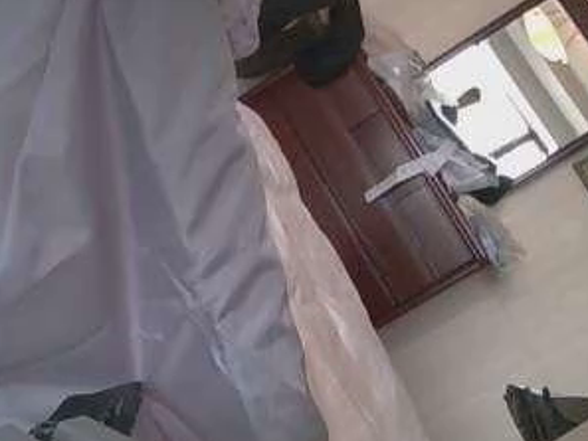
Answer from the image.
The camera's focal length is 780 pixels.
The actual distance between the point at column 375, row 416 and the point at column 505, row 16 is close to 2.68 m.
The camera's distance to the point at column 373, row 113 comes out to 3.25 m.
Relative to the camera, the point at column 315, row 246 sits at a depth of 1.65 m.
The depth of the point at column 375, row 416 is 1.34 m.
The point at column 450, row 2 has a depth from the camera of 3.67 m.
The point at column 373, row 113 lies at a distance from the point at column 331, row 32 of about 0.38 m.
